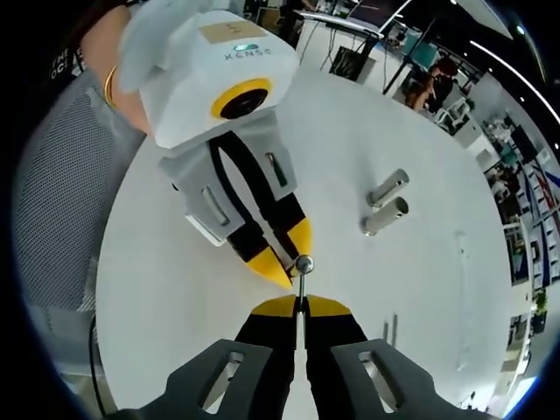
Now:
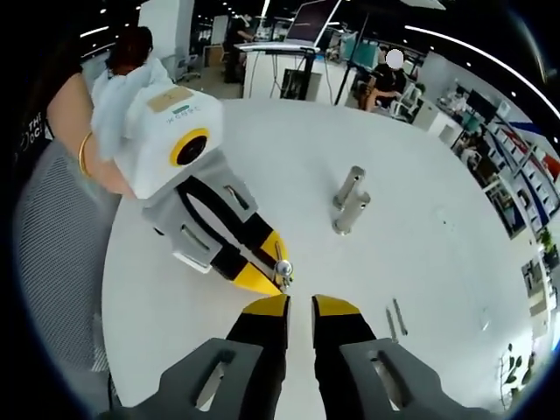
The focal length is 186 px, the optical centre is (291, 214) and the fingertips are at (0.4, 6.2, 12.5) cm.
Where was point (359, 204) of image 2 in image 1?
[396, 212]
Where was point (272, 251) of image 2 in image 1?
[297, 241]
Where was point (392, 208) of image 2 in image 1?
[420, 221]
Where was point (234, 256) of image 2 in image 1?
[256, 237]
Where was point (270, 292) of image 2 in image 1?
[283, 285]
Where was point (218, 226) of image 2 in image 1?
[246, 197]
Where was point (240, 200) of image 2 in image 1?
[278, 174]
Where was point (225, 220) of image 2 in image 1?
[256, 193]
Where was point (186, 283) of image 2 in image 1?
[196, 252]
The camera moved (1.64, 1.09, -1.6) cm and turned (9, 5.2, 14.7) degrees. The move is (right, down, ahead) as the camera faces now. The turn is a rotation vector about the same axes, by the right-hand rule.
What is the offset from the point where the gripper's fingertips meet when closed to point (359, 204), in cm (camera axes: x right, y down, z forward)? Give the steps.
Match in image 1: (396, 212)
Lens distortion: too large to triangulate
Estimated depth ≈ 18.7 cm
Right of the camera ≈ 7.2 cm
Down from the camera ≈ -1.0 cm
From the fingertips = (right, down, depth) − fingertips = (7.2, -1.0, 18.7) − (0.4, 6.2, 12.5) = (6.8, -7.2, 6.2) cm
Between the fingers? no
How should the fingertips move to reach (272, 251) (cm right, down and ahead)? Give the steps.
Match in image 1: (297, 241)
Lens distortion: small
Without the rotation = (297, 241) rotated by (-9, -5.2, -14.7) degrees = (291, 271)
Shift in y = 271 − 251 = 20 px
Pixels from centre = 271 − 214 = 57 px
Depth = (focal length × move down − pixels from centre × move ahead) ÷ shift = (186 × 1.09 − 57 × (-1.6)) ÷ 20 = (202.74 − (-91.2)) ÷ 20 = 293.94 ÷ 20 = 14.7 cm
Right of the camera = (x − centre x) × depth ÷ focal length = (272 − 291) × 14.7 ÷ 186 = -1.5 cm
Down from the camera = (y − centre y) × depth ÷ focal length = (251 − 214) × 14.7 ÷ 186 = 2.9 cm
From the fingertips = (right, down, depth) − fingertips = (-1.5, 2.9, 14.7) − (0.4, 6.2, 12.5) = (-1.9, -3.3, 2.2) cm
Between the fingers? no
